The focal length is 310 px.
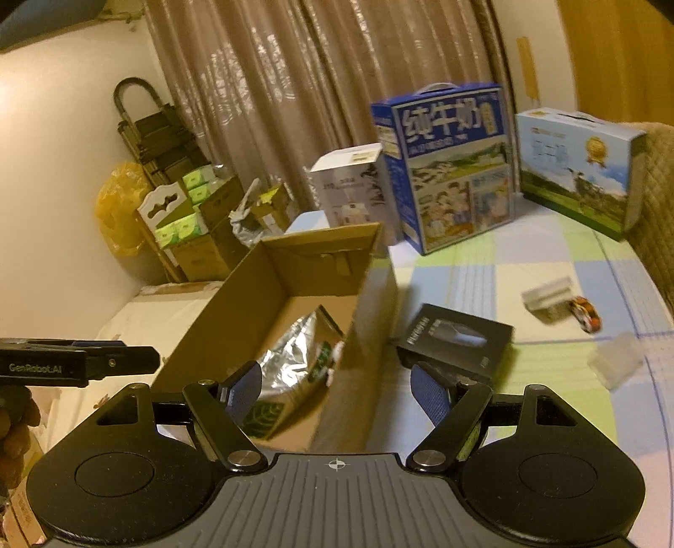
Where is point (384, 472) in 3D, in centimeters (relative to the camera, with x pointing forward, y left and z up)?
(5.3, -0.9, -3.5)

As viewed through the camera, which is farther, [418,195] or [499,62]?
[499,62]

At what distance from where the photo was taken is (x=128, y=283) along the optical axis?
150.8cm

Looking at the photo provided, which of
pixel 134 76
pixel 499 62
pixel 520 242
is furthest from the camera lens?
pixel 134 76

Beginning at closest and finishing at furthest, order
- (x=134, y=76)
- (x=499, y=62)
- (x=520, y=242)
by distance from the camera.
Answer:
(x=520, y=242) → (x=499, y=62) → (x=134, y=76)

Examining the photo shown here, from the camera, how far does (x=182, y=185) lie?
1512 millimetres

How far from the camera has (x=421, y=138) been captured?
0.442m

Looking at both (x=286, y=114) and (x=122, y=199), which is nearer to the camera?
(x=122, y=199)

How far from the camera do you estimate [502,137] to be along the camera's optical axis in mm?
461

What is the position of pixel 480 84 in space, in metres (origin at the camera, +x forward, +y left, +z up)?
(0.420, -0.247, 0.358)

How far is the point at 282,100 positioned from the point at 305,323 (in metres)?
1.508

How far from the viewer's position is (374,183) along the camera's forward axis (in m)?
0.545

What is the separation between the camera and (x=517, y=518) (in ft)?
0.118

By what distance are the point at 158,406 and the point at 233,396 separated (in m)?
0.029

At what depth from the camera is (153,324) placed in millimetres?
1244

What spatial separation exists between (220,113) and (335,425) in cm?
192.9

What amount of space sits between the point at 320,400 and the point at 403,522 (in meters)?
0.361

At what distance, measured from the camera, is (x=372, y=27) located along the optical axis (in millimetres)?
1073

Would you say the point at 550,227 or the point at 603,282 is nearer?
the point at 603,282

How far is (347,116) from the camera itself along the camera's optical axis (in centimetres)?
139.5

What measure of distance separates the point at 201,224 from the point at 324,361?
39.51 inches

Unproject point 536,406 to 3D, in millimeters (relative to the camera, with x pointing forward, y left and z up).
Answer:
(69, -54, -31)

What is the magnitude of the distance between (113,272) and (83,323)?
33.0 cm
